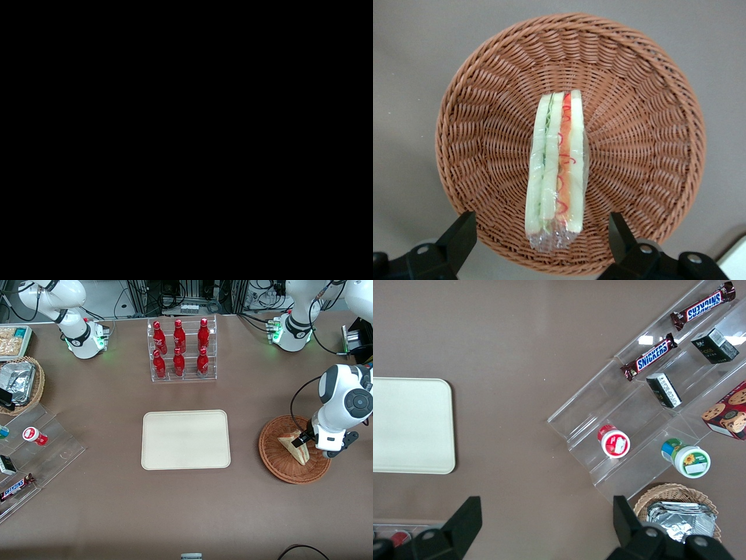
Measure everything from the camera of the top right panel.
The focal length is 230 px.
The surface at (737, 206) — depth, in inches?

11.8 inches

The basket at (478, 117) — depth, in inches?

10.9 inches

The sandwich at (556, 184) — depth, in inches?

7.7 inches

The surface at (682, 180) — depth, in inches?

9.6 inches

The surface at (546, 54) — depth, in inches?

10.1 inches

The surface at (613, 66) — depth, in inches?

10.0 inches

